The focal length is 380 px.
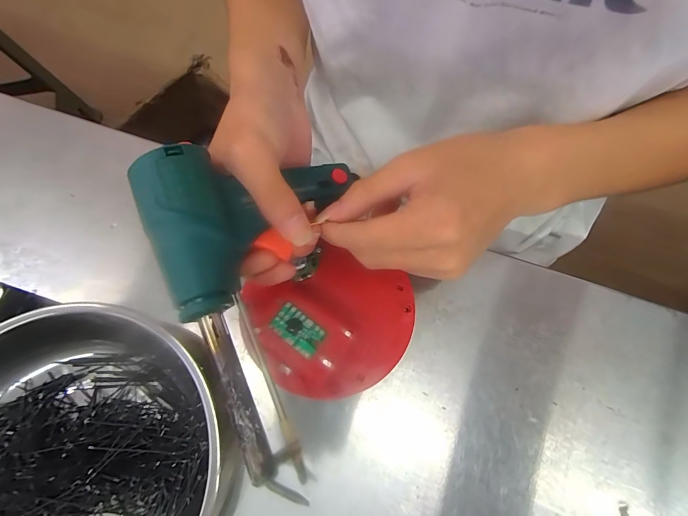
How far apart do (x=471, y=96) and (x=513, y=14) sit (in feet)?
0.24

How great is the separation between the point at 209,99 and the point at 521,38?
2.885ft

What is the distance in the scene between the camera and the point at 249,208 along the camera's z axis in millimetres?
218

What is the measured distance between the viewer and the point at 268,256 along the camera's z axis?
22.3 cm

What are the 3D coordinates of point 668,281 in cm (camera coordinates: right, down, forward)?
(98.8, 7.1, 113.8)

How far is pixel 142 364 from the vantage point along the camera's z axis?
263 millimetres

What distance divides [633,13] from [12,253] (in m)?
0.43

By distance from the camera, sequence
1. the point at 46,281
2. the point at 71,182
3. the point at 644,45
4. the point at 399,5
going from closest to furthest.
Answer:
the point at 644,45, the point at 399,5, the point at 46,281, the point at 71,182

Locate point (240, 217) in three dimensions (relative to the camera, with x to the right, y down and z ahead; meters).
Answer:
(-0.058, -0.023, 0.212)

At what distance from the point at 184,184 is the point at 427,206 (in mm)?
124

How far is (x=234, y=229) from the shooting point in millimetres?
206

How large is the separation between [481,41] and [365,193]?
0.428ft

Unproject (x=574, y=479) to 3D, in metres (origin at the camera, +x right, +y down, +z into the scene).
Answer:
(0.147, 0.141, 0.238)

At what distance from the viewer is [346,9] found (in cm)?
25.7

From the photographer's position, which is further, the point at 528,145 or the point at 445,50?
the point at 445,50

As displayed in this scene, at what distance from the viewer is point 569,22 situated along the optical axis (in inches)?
8.43

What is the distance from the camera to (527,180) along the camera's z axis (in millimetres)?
220

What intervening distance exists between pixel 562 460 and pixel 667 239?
1.35 meters

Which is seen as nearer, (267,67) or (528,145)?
(528,145)

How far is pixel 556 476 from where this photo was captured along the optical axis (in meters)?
0.24

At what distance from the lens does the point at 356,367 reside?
0.855ft

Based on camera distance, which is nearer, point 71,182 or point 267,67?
point 267,67

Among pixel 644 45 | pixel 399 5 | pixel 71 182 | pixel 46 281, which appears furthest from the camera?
pixel 71 182
